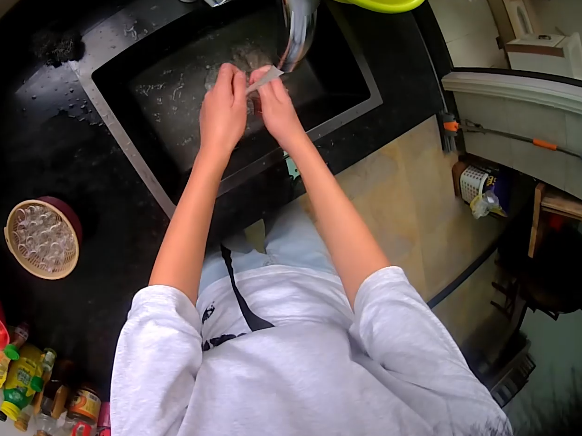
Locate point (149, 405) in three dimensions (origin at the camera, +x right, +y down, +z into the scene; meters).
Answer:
(-0.125, 0.184, 0.208)

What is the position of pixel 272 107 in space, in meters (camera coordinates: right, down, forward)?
(-0.022, -0.159, 0.392)

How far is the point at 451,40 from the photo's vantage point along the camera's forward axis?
129.6 centimetres

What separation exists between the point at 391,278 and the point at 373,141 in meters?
0.339

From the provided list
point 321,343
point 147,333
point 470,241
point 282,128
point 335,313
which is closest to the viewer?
point 147,333

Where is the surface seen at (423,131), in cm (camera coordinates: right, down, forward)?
(86.9, -53.3, 164.6)

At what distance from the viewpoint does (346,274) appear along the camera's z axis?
0.403 metres

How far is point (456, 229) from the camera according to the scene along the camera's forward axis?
2.060 metres

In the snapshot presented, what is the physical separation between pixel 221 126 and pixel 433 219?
192.2cm

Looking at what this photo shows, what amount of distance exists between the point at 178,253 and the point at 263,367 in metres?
0.178

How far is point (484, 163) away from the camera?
1.572 metres

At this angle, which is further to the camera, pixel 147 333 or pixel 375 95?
pixel 375 95

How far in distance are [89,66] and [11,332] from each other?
67.9 cm

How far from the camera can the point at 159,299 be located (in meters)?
0.303

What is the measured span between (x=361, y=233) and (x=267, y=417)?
0.262 metres

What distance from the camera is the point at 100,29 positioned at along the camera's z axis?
33.1 centimetres

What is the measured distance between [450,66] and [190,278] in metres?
1.859

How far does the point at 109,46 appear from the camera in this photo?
1.146ft

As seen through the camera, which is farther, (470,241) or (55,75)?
(470,241)

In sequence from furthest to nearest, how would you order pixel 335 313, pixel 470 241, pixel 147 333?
pixel 470 241 > pixel 335 313 > pixel 147 333

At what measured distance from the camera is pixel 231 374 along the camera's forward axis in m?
0.294

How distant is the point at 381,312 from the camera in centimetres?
32.8

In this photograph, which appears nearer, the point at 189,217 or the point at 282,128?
the point at 189,217
